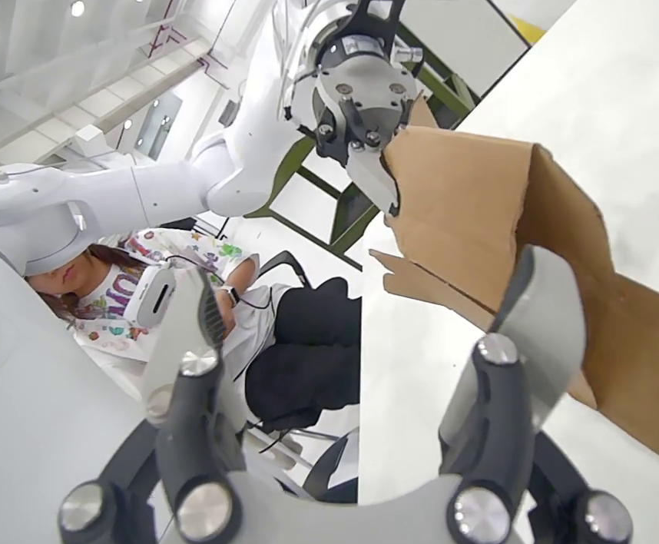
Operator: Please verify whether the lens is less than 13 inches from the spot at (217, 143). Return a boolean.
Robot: false
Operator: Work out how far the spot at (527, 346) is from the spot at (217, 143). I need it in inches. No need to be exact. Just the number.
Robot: 21
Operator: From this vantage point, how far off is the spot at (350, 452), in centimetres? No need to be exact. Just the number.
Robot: 89
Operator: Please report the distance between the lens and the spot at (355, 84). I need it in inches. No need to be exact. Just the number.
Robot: 10
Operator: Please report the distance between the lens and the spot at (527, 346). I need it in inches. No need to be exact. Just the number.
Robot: 3
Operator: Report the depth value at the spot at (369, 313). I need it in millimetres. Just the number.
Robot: 606
